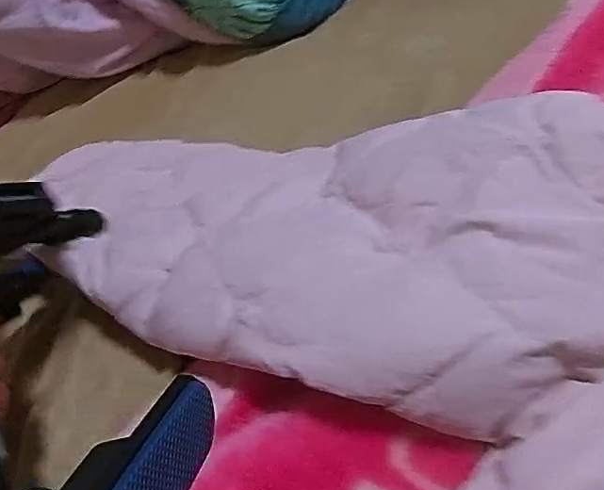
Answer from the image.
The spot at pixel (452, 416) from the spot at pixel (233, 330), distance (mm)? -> 103
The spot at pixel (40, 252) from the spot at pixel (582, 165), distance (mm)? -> 319
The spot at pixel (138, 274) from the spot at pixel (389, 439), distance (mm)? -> 173
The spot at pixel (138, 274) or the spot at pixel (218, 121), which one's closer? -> spot at pixel (138, 274)
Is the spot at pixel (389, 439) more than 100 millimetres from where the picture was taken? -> Yep
